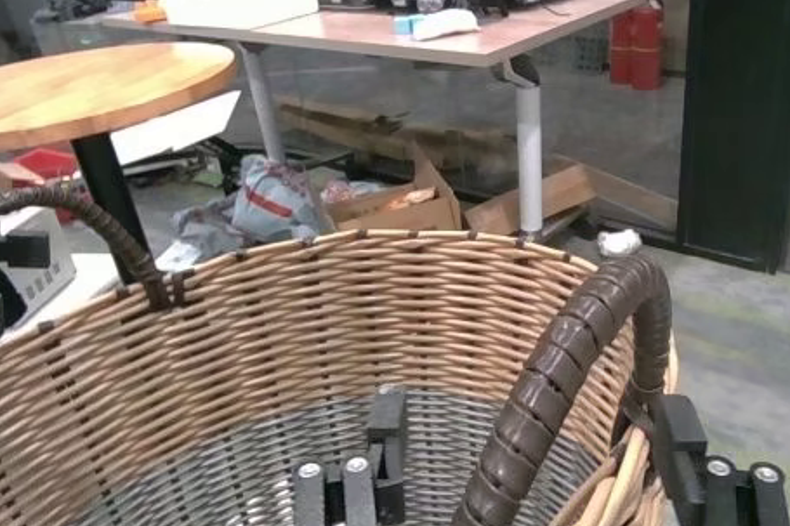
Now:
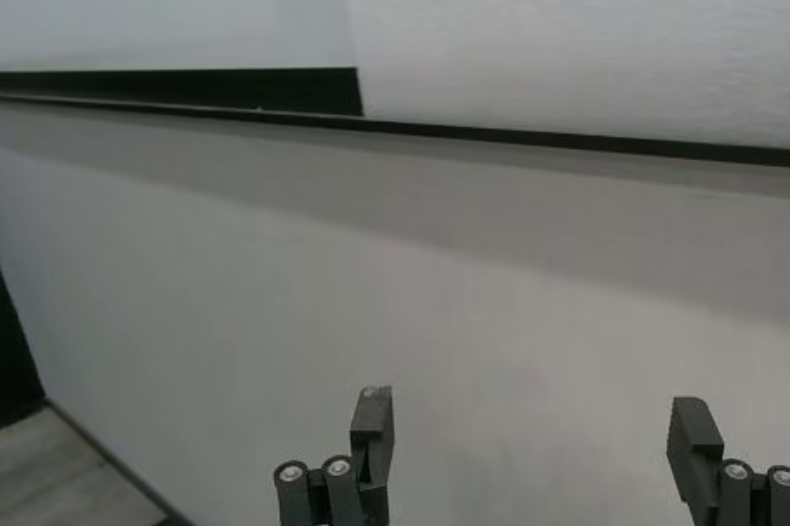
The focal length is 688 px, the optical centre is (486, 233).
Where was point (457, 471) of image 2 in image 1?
hidden
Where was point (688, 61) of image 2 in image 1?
out of view
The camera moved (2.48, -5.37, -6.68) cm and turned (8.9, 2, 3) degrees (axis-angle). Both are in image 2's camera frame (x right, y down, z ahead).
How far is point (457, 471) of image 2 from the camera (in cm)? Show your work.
Same point in image 1: hidden, so can't triangulate
Depth by eye ≈ 70.8 cm
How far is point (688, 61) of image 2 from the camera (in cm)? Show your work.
Same point in image 1: out of view, so can't triangulate
Depth by eye ≈ 42.7 cm
